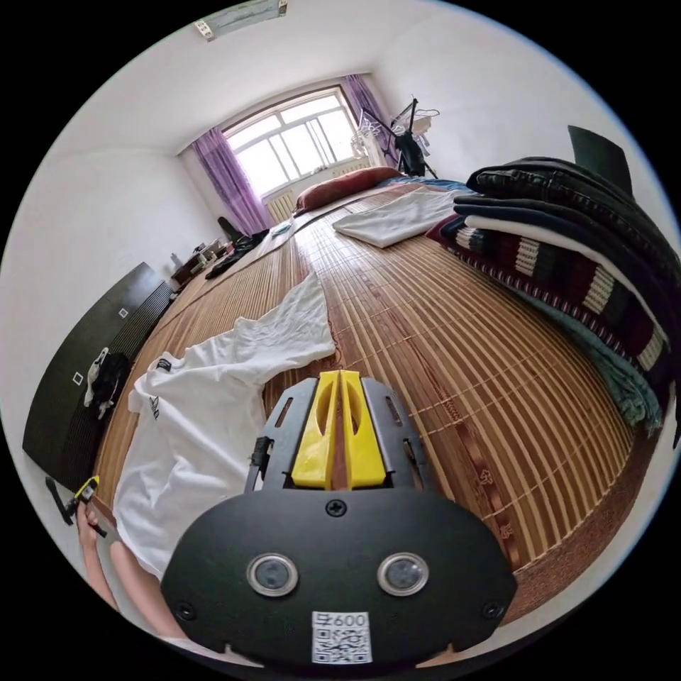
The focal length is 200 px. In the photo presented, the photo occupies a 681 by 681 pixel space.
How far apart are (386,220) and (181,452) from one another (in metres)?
0.808

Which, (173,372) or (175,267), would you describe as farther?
(175,267)

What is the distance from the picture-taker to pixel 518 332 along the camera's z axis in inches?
7.25

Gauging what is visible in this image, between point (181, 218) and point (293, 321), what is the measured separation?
154.98 inches

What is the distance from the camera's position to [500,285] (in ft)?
0.778

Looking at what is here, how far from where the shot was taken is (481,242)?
21.7 cm

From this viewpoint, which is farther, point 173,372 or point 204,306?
point 204,306

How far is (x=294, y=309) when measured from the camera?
1.384 ft

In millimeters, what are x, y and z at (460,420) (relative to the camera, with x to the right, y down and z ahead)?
(111, 64, 159)

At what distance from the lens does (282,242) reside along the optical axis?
930 millimetres

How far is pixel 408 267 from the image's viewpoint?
354 millimetres

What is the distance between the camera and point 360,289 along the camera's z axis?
1.182 ft

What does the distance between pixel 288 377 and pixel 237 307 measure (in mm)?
449

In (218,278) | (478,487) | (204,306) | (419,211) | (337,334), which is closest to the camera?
(478,487)

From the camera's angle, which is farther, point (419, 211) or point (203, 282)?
point (203, 282)

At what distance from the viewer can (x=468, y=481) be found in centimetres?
12.4

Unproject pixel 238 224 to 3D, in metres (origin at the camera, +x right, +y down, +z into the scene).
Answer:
(-2.254, -2.795, 3.607)

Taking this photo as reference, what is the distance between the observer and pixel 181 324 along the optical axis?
84.6 centimetres

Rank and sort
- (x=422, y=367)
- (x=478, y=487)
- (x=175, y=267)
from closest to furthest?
(x=478, y=487)
(x=422, y=367)
(x=175, y=267)

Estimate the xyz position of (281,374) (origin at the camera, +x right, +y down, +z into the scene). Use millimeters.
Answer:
(-97, 39, 320)

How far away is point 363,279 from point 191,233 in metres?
3.928

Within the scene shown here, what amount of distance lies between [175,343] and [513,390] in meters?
1.059

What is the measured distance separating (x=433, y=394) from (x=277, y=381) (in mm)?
234
